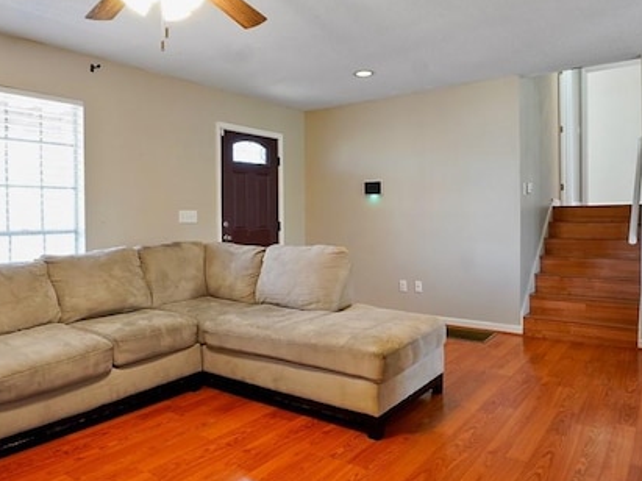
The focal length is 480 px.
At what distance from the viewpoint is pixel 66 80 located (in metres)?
3.52

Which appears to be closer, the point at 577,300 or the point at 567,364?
the point at 567,364

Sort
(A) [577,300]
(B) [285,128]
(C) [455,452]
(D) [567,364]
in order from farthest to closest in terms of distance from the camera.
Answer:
(B) [285,128]
(A) [577,300]
(D) [567,364]
(C) [455,452]

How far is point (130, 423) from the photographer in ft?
8.72

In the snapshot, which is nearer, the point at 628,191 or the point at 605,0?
the point at 605,0

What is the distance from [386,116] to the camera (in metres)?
5.13

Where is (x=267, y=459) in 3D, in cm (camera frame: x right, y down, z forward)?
(-25, 102, 227)

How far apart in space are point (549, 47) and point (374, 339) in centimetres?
262

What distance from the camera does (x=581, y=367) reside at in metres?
3.54

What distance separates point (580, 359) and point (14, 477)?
145 inches

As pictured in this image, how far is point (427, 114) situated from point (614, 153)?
10.5 feet

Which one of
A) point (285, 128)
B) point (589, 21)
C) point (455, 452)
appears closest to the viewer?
point (455, 452)

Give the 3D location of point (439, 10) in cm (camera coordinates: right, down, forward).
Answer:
(71, -139, 283)

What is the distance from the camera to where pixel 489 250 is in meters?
4.55

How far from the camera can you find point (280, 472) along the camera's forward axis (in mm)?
2169

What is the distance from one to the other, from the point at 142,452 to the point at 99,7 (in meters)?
2.11

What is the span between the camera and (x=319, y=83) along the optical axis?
4487 mm

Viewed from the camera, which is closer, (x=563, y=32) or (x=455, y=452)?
(x=455, y=452)

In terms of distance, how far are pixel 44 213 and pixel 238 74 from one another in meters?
1.95

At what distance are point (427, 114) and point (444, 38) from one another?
1.54 m

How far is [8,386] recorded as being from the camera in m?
2.21

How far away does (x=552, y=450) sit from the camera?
7.68 ft

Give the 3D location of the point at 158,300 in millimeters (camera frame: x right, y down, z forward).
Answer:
(-1198, 437, 3510)
